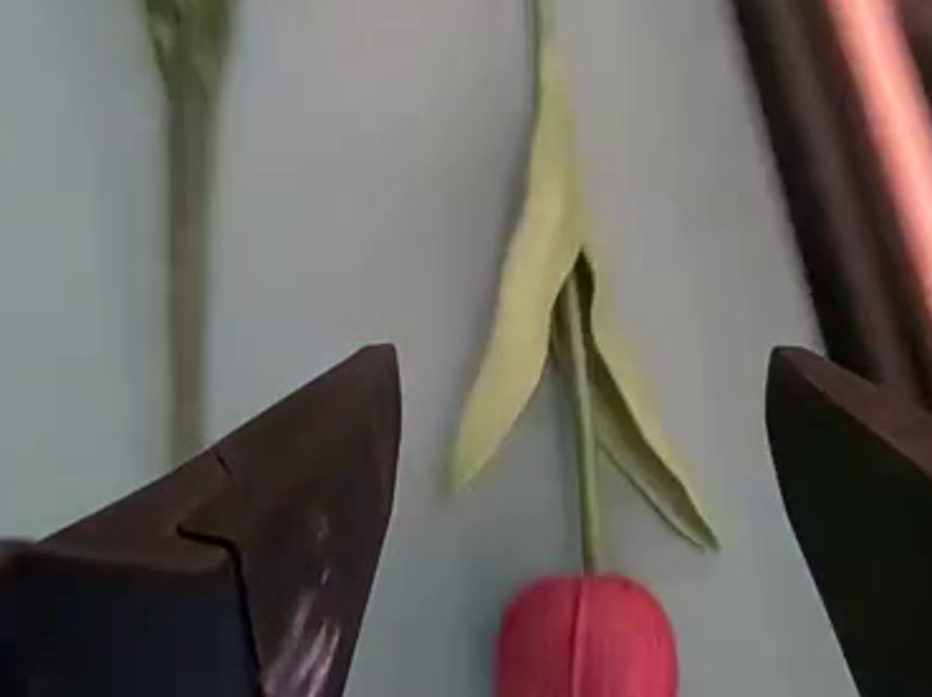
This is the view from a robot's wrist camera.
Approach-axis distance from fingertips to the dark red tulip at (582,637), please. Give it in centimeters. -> Around 2.0 centimeters.
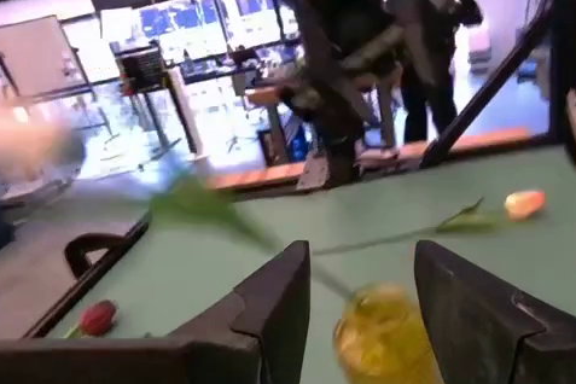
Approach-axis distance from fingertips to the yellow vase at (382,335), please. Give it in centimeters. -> Around 11.6 centimeters.
